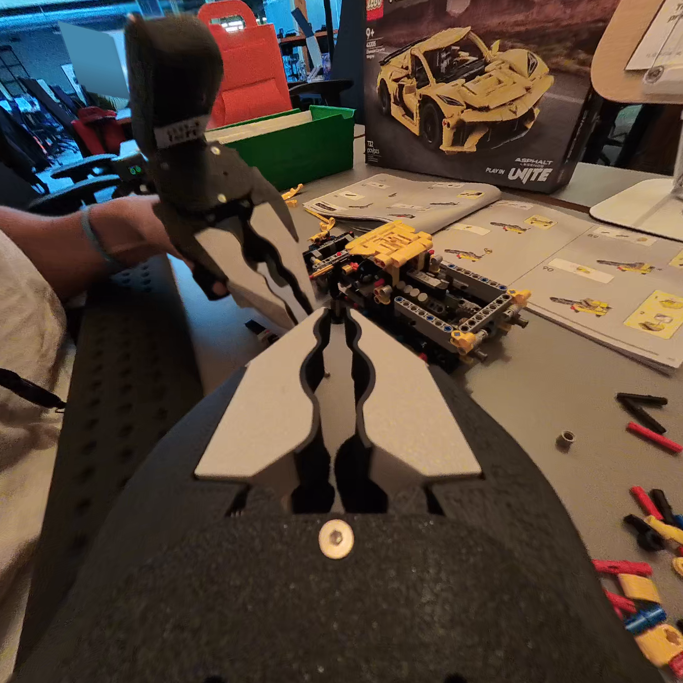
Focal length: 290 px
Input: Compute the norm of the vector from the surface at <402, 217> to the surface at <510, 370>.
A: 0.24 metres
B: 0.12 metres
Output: A
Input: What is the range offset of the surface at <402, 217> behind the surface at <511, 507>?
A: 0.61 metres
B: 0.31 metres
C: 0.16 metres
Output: B
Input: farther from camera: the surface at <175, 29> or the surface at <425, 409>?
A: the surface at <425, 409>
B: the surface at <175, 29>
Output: B
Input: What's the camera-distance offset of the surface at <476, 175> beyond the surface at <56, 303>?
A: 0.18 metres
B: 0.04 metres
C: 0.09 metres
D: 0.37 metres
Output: A
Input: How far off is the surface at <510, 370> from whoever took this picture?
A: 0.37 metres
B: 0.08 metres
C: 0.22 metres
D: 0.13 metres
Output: C
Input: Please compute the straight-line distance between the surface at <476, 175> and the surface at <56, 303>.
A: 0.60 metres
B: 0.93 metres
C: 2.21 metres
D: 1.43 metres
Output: A
